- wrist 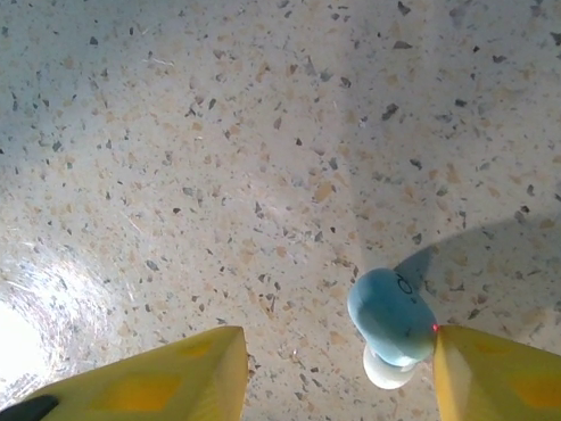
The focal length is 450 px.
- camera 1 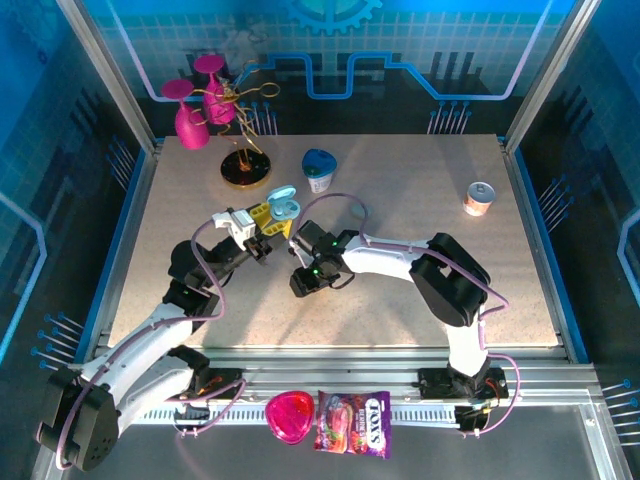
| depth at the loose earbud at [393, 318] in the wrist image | 95 millimeters |
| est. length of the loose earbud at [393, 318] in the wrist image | 27 millimeters |
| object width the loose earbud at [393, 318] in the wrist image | 16 millimeters |
